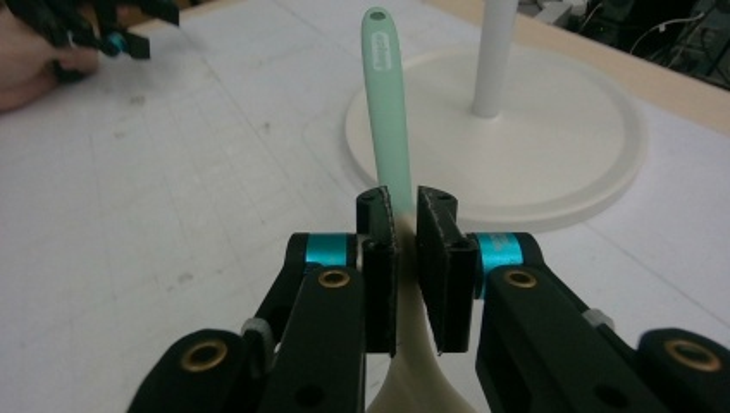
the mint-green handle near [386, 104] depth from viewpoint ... 12.6 centimetres.
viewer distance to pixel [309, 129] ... 30.1 centimetres.
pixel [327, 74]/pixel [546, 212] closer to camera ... Pixel [546, 212].
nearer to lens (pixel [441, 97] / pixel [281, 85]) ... Pixel [441, 97].
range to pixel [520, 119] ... 26.5 centimetres.
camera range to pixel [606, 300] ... 18.5 centimetres.
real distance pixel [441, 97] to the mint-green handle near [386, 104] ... 18.2 centimetres.
